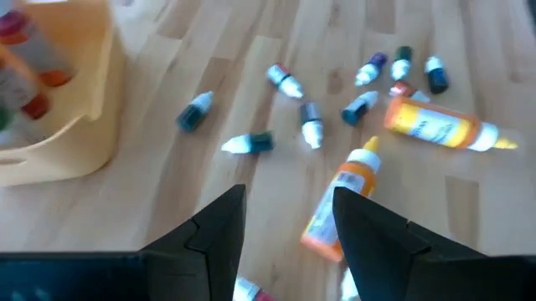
the orange bottle at column 427, row 121 real width:
3.3 cm
the orange bottle at column 427, row 121 length:
12.9 cm
